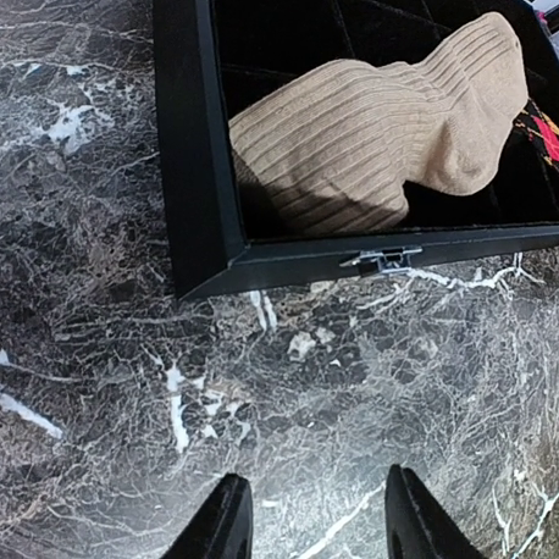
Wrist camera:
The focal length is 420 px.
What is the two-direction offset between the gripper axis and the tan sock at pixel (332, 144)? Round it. In the gripper's frame, pointing the fingers straight at the tan sock at pixel (332, 144) calls for a shift of 1cm to the right and 6cm up.
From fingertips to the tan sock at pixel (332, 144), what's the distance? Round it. The fingertips are 14cm from the tan sock at pixel (332, 144).
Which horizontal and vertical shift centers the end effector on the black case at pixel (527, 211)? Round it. Needs 17cm to the right and 1cm up to point at the black case at pixel (527, 211).
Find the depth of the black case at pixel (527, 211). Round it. That's 29cm.
